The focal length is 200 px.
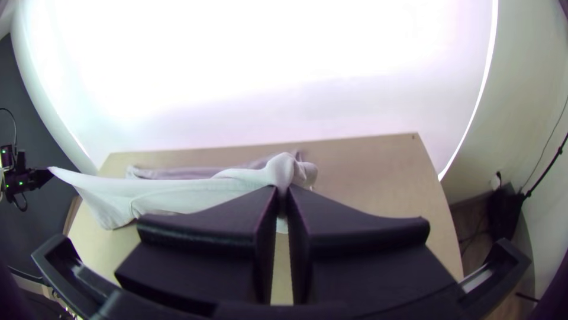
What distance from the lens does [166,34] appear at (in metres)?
0.376

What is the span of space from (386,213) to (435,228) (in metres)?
0.111

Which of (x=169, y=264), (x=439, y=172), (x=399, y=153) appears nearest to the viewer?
(x=169, y=264)

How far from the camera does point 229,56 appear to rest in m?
0.413

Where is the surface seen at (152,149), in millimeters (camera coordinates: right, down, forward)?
(-488, 54, 647)

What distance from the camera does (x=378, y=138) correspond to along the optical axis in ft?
1.540

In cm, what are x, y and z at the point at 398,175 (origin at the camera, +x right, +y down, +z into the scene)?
(24.8, 8.7, 38.1)

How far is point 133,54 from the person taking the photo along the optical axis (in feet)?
1.329

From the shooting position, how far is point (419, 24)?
0.313 m

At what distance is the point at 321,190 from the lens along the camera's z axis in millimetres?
402

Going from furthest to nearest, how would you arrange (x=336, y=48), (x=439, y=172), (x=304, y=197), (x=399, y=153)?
(x=439, y=172) → (x=399, y=153) → (x=336, y=48) → (x=304, y=197)

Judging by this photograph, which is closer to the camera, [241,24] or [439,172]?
[241,24]

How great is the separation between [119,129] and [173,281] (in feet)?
2.755

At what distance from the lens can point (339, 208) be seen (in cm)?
6.2

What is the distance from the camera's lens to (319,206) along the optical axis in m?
0.066

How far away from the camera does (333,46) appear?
381mm

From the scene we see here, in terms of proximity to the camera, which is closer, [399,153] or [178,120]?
[399,153]

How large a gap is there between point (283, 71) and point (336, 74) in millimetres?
117

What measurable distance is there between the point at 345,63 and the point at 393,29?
134mm

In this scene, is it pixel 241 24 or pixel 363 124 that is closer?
pixel 241 24

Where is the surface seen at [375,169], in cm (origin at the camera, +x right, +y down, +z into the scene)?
(20.1, 7.5, 40.7)

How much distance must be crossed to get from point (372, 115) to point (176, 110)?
0.534 meters

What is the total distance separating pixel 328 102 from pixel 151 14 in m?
0.484
